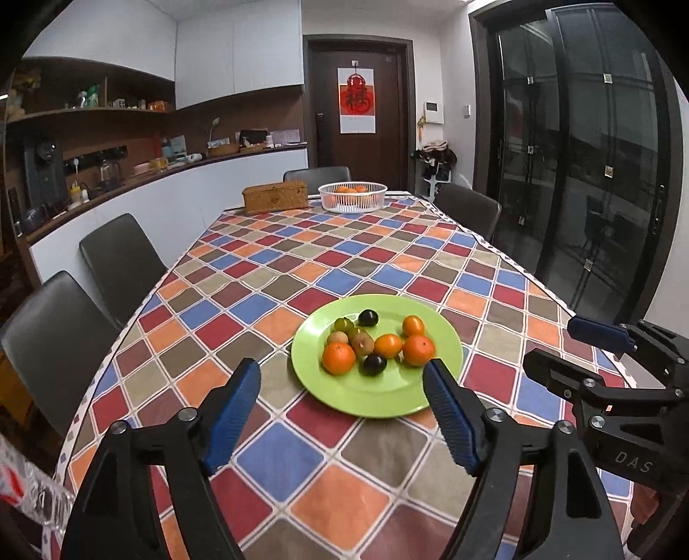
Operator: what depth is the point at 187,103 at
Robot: ~137.5 cm
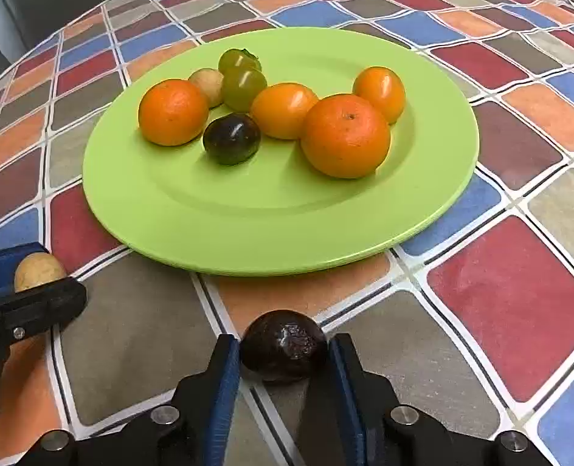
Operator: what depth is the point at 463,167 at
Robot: ~15.5 cm
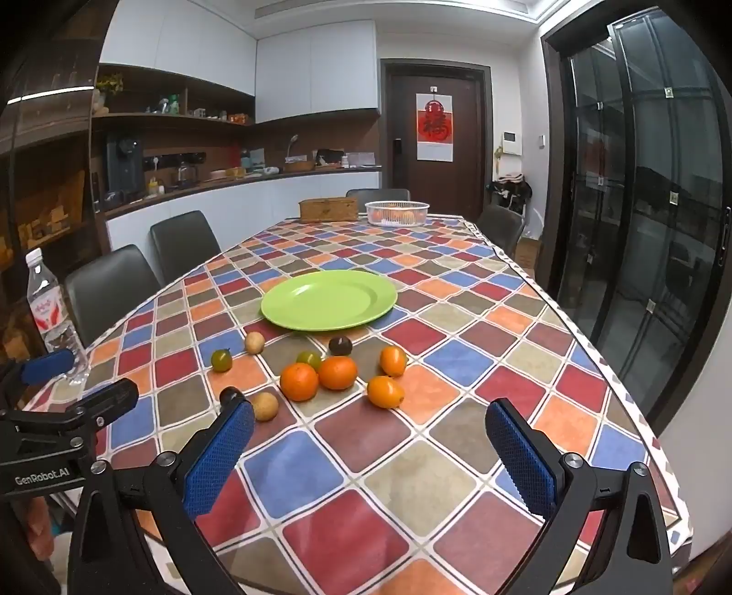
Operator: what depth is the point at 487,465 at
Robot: ~19.9 cm
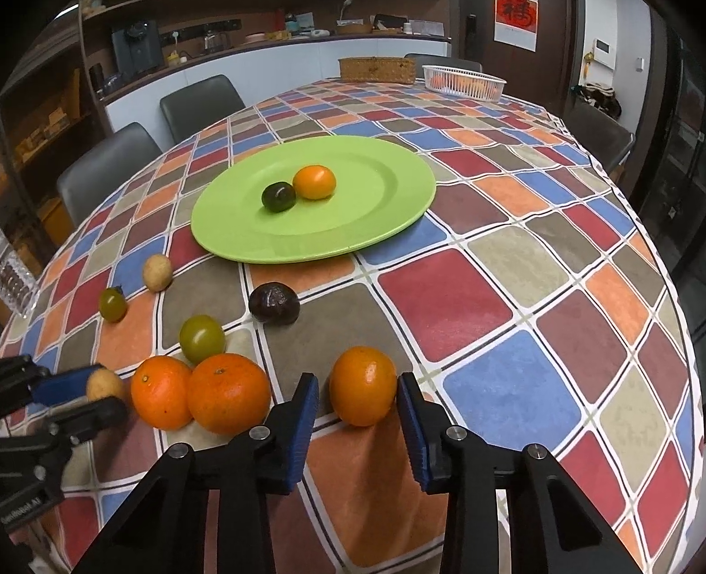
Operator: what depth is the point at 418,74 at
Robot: ~92.4 cm
